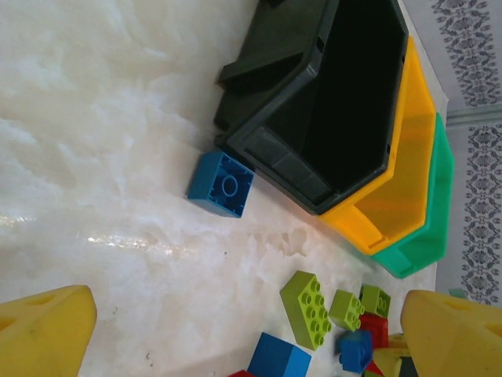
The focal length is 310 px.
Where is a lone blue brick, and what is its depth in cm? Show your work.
Location: (221, 183)
Edge pixels: (211, 212), (230, 156)
Span in the image = √((230 − 211)² + (212 − 156)²) = 59 px
Actual span ≈ 3.8 cm
Depth = focal length × actual span ÷ span in the image = 310 × 3.8 ÷ 59 = 20.0 cm
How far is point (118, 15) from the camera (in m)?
0.162
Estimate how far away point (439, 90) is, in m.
0.710
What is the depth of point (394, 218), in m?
0.327
